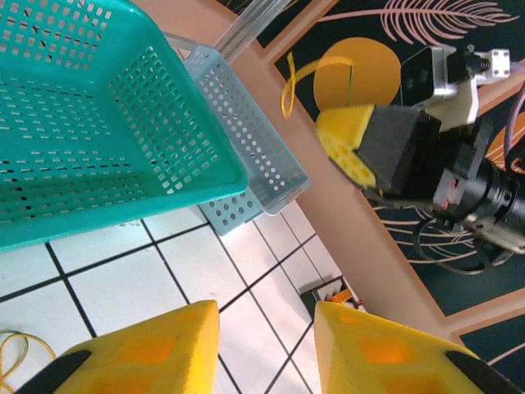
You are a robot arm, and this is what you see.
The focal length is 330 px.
Along the line the hand is pointing, how far ahead of the fingertips does the teal basket @ (113, 139) lie (m)?
0.301 metres
With respect to the gripper, is the teal basket @ (113, 139) located on the left or on the right?
Left
